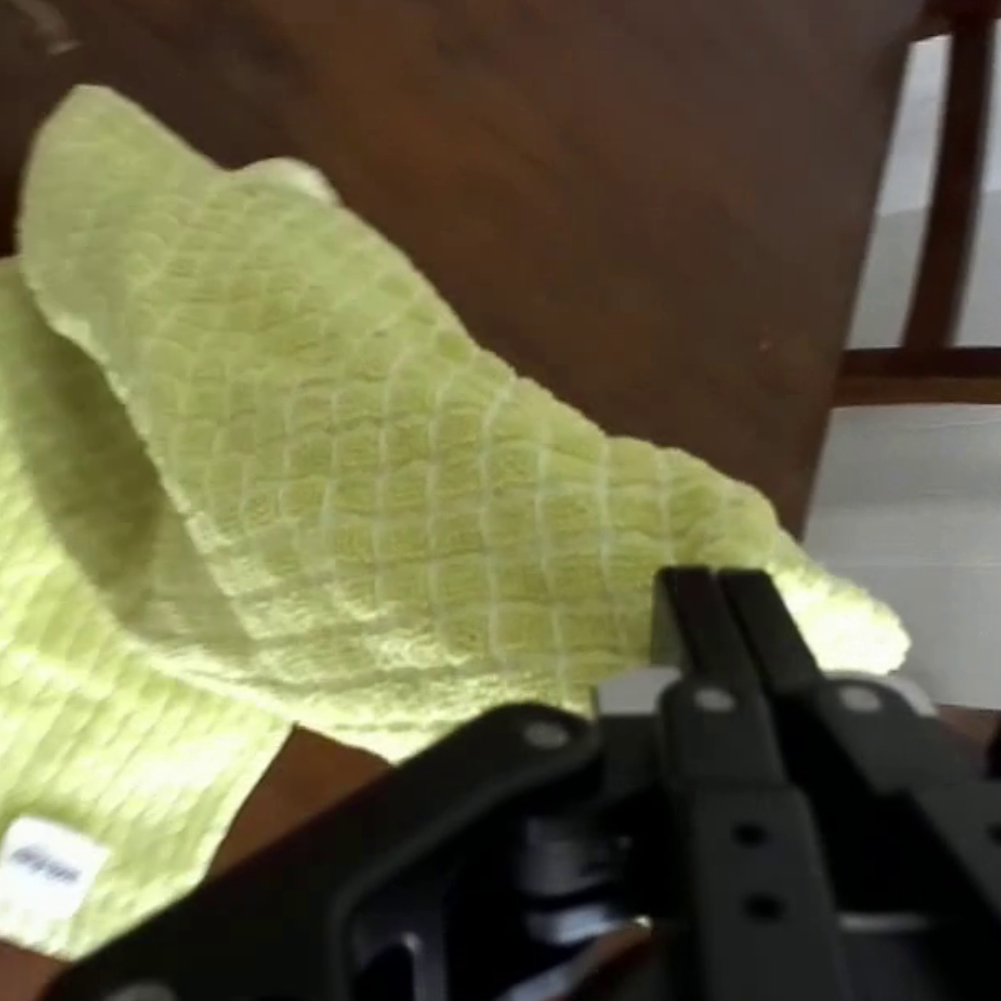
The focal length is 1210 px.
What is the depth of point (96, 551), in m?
0.36
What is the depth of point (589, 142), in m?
0.60
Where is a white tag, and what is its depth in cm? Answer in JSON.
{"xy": [51, 860], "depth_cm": 38.3}
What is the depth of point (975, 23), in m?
1.15
